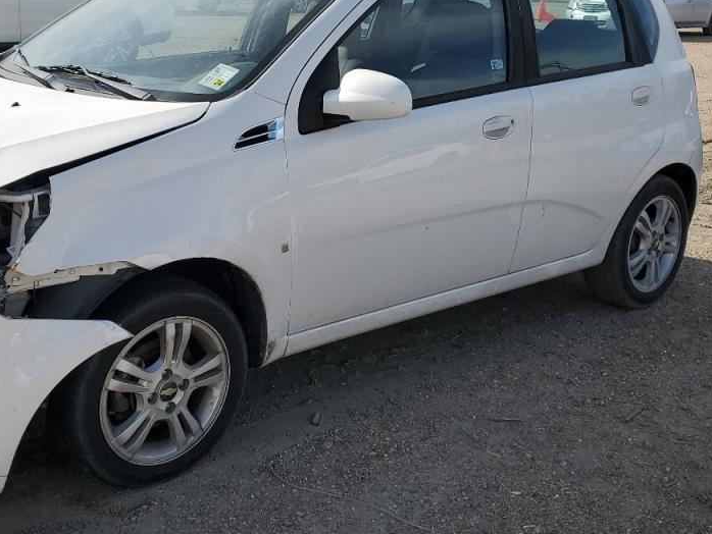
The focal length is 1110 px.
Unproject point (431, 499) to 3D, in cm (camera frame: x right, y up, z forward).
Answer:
(26, -82, 401)

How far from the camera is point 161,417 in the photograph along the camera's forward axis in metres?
3.85

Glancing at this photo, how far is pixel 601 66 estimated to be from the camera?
549 centimetres

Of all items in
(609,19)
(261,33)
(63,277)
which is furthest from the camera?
(609,19)

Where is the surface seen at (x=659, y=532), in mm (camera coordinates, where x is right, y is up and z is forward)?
(1023, -899, 3913)

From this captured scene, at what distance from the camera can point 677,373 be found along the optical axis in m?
5.35

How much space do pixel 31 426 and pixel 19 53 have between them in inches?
77.4

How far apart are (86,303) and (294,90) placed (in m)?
1.16

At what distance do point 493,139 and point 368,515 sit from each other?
5.80 feet

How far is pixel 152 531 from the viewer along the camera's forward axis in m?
3.65

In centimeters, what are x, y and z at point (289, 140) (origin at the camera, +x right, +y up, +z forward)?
(-24, 46, 403)

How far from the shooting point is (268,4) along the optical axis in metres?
4.45

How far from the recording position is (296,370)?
504cm

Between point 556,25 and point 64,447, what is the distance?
10.0 feet

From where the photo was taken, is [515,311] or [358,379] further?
[515,311]

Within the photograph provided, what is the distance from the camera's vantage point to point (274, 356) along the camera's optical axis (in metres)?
4.23

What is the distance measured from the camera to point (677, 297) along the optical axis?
21.1 ft

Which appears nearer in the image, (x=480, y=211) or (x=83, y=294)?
(x=83, y=294)

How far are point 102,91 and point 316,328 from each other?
1.24 meters

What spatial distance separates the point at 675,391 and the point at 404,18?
2074 millimetres

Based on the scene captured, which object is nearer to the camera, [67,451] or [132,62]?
[67,451]

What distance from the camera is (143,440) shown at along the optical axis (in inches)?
152

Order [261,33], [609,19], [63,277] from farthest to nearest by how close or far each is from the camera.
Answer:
[609,19], [261,33], [63,277]
